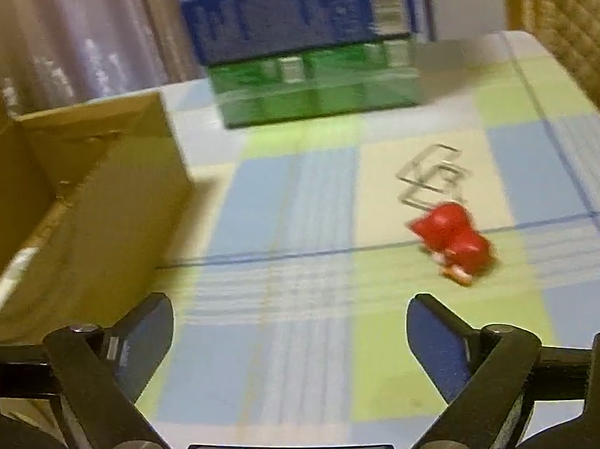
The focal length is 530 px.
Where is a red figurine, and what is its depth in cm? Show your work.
Location: (449, 235)
Edges: (433, 258), (474, 229)
Apparent size = √((474 − 433)² + (258 − 229)²) = 50 px
Real size ≈ 4.1 cm
Distance = focal length × real size ÷ apparent size = 530 × 4.1 ÷ 50 = 43.5 cm
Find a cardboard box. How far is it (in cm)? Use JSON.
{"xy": [52, 229], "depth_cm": 35.2}
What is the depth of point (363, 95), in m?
0.650
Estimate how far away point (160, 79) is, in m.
1.795
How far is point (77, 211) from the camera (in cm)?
38.4
